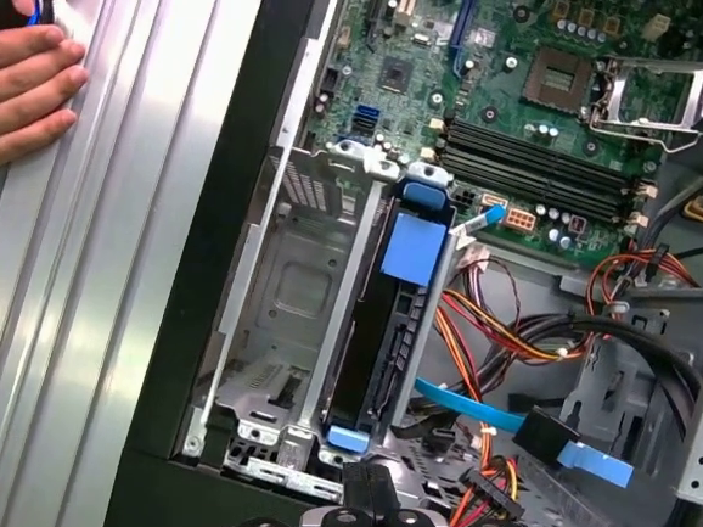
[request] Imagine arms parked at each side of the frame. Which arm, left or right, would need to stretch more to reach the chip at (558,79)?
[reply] left
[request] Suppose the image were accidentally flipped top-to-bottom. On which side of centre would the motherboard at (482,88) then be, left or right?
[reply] right
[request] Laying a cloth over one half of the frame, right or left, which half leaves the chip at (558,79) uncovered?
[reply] left
